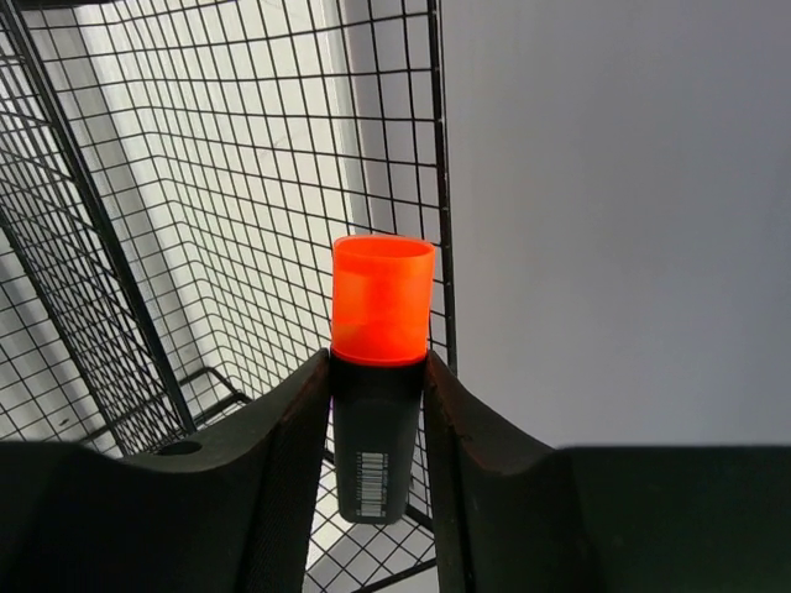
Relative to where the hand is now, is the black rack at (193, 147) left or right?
left

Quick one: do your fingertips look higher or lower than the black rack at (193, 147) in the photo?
lower

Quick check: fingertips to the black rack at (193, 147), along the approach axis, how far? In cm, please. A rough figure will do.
19

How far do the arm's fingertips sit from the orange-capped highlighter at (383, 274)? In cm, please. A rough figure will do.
4

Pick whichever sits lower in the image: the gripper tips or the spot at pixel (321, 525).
the spot at pixel (321, 525)

